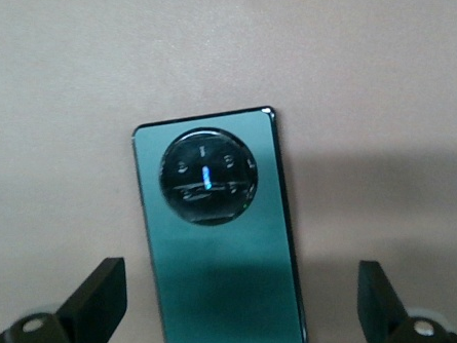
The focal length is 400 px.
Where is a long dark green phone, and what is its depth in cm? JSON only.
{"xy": [208, 169], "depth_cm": 18.5}
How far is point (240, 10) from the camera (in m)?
0.200
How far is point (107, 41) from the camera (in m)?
0.204
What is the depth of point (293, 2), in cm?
19.8
